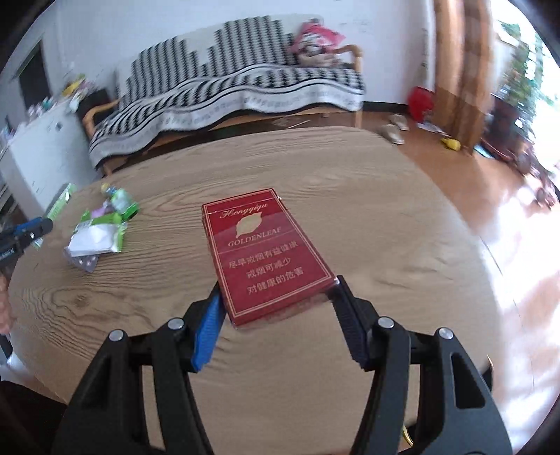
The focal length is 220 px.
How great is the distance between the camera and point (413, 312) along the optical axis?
0.168 meters

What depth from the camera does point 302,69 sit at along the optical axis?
89.0cm

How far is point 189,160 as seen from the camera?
0.402m

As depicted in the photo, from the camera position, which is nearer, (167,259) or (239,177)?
(167,259)

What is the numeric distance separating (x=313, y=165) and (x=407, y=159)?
188mm

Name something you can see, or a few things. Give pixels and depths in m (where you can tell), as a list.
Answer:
- red cigarette pack [266, 256]: 0.112 m
- sofa [228, 81]: 0.904 m
- white cabinet [42, 151]
- pill blister [84, 261]

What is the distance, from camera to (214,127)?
963 mm

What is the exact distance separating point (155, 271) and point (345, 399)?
246mm

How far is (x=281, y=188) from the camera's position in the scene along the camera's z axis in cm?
30.6

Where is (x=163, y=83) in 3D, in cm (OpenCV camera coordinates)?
(-83.1, -103.7, 109.1)

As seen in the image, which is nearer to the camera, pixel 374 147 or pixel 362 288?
pixel 362 288

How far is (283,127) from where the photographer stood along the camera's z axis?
1502 mm

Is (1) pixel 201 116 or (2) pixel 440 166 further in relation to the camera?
(2) pixel 440 166

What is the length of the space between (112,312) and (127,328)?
38 mm

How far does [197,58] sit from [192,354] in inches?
65.53

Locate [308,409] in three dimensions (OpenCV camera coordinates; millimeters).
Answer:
(22, 145, 127)

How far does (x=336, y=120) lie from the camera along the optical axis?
153.5 cm

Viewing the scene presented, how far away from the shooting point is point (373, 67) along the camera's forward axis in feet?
4.505
